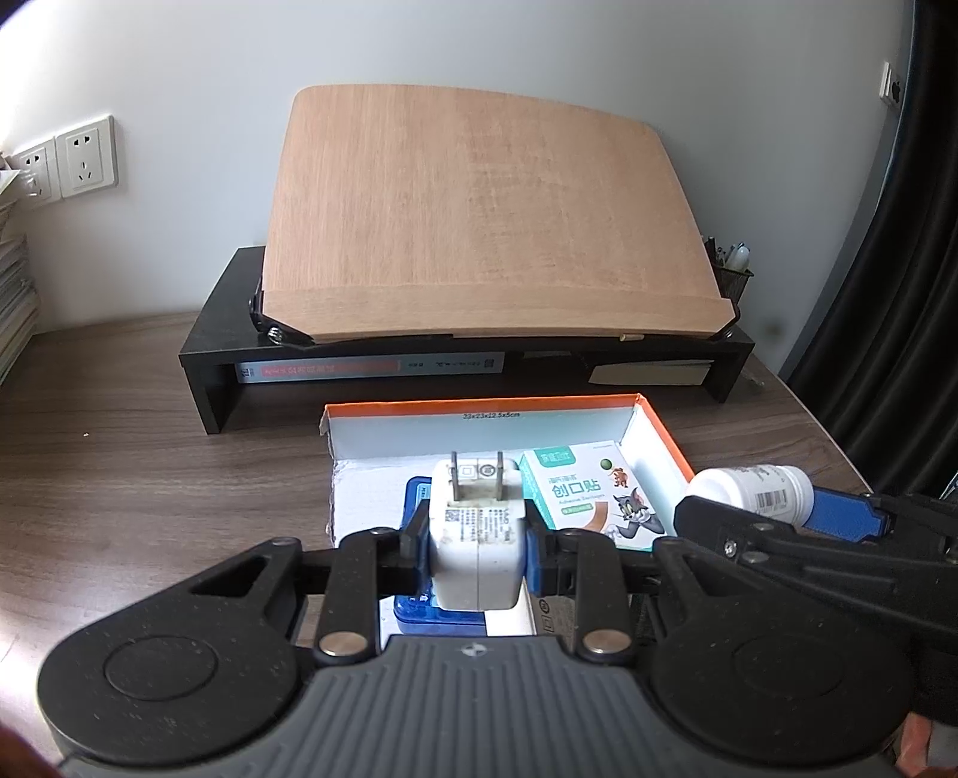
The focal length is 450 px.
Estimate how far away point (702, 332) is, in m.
0.324
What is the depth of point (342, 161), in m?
0.303
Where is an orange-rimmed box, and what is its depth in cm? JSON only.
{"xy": [479, 409], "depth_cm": 29.1}
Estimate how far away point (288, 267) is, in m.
0.274
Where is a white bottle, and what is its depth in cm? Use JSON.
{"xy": [752, 486], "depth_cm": 13.2}
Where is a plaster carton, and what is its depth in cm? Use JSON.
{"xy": [590, 494], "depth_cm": 25.8}
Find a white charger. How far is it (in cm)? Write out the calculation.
Position in the image: (478, 539)
Edge pixels: (430, 531), (526, 531)
Span in pixels = 526 − 430 = 96 px
Real span ≈ 2.5 cm
Depth = focal length × real span ÷ span in pixels = 450 × 2.5 ÷ 96 = 11.7 cm
